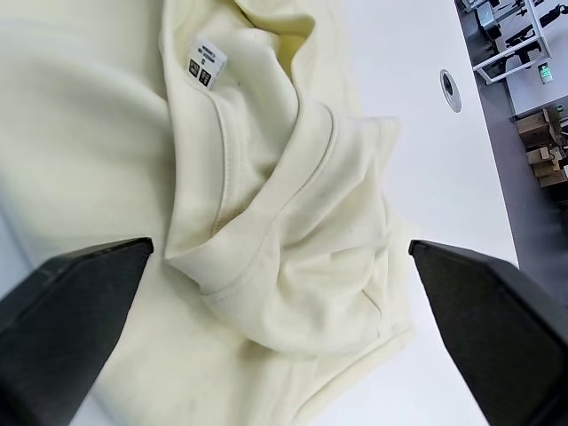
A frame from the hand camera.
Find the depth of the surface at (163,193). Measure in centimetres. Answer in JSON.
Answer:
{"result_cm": 11.8}
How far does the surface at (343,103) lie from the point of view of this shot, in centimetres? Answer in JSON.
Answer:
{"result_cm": 21.8}
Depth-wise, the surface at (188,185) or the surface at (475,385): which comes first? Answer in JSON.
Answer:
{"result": "surface at (475,385)"}
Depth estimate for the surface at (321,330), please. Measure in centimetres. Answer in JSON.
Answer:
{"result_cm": 13.4}
